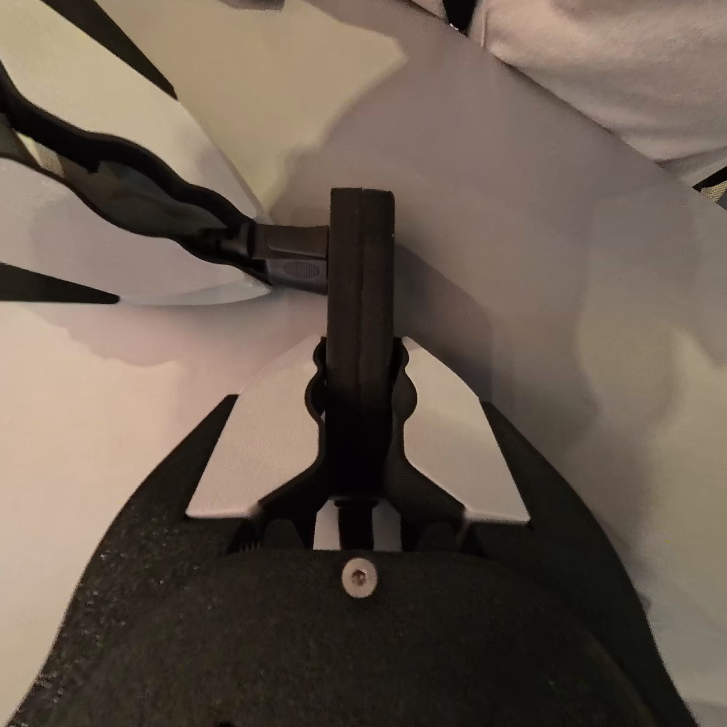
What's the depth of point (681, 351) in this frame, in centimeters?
15

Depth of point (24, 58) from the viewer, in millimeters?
78

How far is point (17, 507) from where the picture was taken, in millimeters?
144

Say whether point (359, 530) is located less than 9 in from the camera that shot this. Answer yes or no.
Yes

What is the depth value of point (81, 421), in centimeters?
15

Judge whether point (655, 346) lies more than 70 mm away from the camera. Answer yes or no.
Yes

